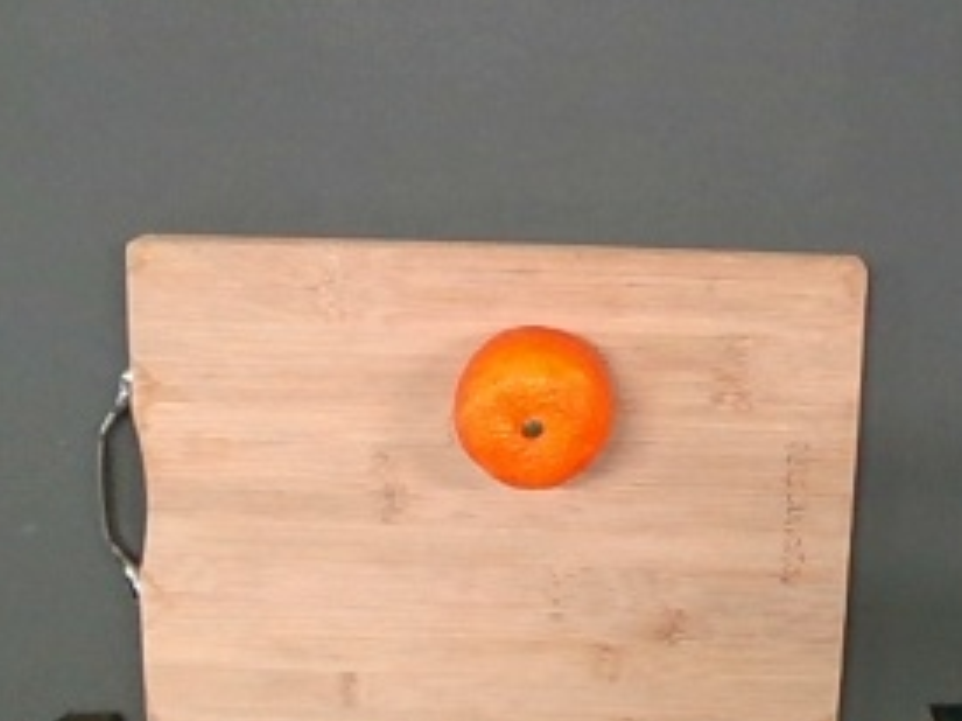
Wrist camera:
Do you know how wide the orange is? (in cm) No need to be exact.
around 7 cm

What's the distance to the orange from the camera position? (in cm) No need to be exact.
around 56 cm

